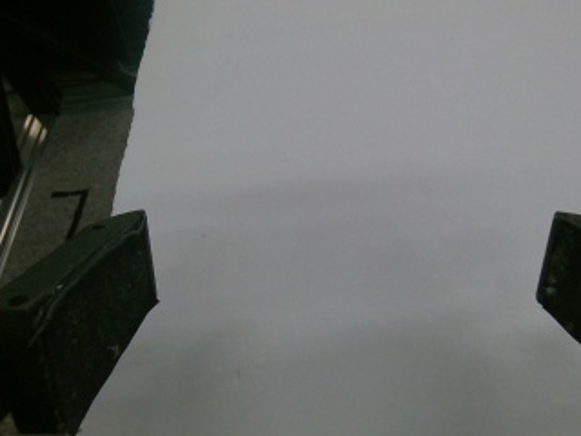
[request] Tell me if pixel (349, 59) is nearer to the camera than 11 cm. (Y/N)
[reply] N.
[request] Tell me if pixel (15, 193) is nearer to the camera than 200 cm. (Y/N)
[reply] Y.
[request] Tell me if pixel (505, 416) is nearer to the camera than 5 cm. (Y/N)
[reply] N.
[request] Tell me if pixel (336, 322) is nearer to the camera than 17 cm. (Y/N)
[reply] Y.
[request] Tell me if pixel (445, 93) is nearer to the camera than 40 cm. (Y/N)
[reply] Y.
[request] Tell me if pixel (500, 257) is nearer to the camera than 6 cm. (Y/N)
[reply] N.
